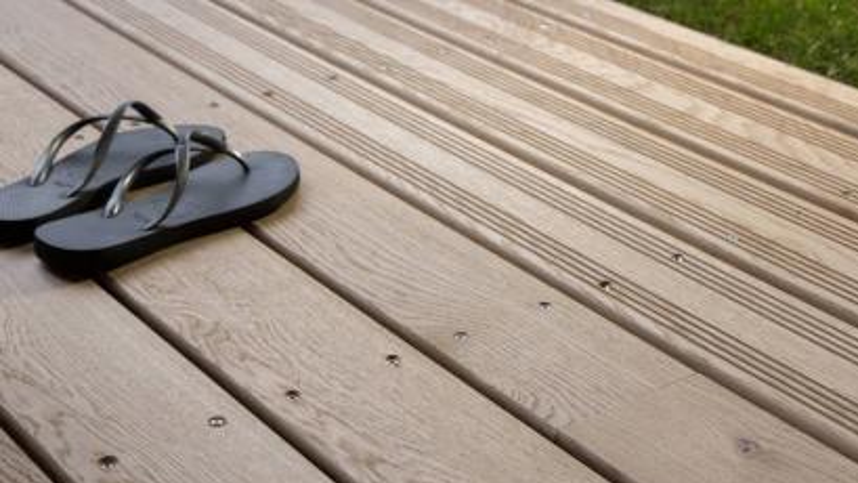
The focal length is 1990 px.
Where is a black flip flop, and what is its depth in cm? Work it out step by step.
Location: (170, 211)
Edges: (38, 255), (294, 160)
Size in the image = sqrt((294 - 38)^2 + (255 - 160)^2) = 273 px
Actual size ≈ 24.0 cm
Depth = focal length * actual size / size in the image = 1990 * 24.0 / 273 = 174.9 cm
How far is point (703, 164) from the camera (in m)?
1.989
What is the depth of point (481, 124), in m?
2.040
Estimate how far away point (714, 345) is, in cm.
165.2
